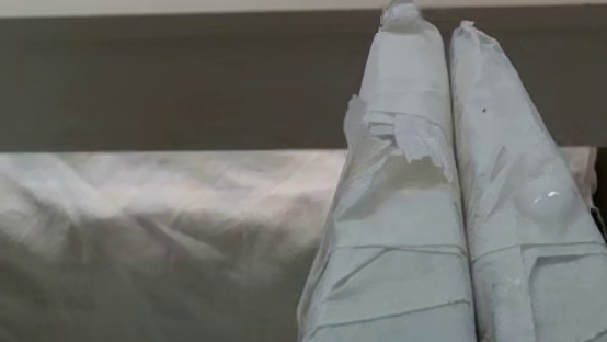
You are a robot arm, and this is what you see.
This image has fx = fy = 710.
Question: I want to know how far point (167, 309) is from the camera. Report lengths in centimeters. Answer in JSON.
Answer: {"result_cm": 72.3}

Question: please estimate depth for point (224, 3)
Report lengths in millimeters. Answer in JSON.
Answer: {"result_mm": 345}

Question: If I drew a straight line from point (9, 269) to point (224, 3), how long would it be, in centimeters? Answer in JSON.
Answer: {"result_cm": 49.7}

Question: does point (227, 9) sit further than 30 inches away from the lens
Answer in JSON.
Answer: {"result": false}

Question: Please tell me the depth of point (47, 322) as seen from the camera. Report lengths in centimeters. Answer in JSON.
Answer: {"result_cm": 76.2}

